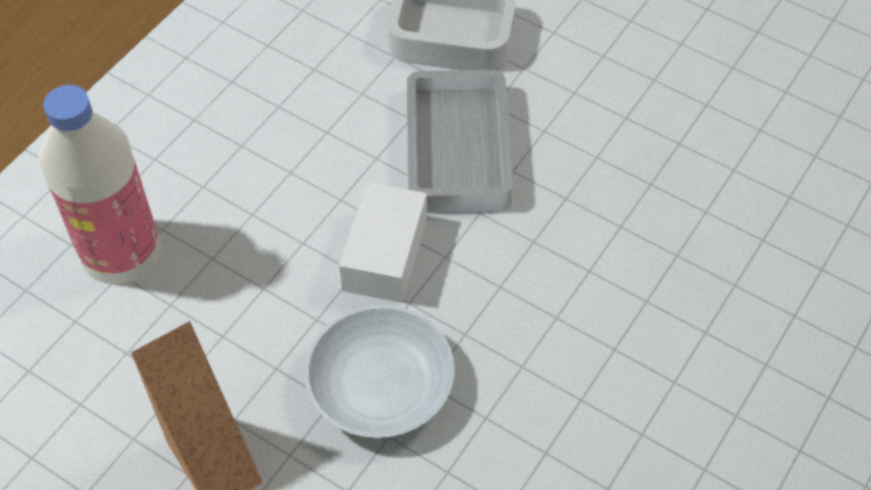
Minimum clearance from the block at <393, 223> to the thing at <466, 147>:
0.005 m
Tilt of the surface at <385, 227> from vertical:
90°
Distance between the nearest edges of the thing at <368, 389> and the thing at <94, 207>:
0.154 m
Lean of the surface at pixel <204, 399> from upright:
26°
